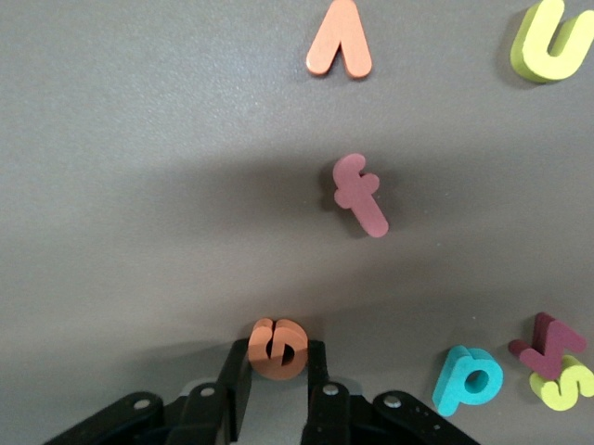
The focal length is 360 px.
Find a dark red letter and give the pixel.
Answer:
[361,195]

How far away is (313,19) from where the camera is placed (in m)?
0.125

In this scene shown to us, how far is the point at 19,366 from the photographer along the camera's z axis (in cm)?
15.4

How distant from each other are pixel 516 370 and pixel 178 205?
165mm

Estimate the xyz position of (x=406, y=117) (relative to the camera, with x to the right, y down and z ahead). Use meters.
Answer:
(0.040, -0.041, 0.134)

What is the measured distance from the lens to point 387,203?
0.142 meters

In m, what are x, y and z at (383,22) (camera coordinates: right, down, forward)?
(0.030, -0.072, 0.126)

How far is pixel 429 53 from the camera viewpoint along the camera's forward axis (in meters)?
0.129

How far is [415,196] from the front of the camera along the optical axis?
5.57 inches

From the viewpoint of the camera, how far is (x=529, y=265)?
150mm

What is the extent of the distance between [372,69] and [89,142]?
10.8 centimetres

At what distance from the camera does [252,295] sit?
14.9cm

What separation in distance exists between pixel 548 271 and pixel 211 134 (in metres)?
0.149

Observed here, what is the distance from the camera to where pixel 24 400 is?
0.158 meters

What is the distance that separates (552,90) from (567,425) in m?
0.154

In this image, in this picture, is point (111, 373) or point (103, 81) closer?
point (103, 81)

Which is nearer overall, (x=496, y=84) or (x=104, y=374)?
(x=496, y=84)

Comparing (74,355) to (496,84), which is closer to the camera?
(496,84)
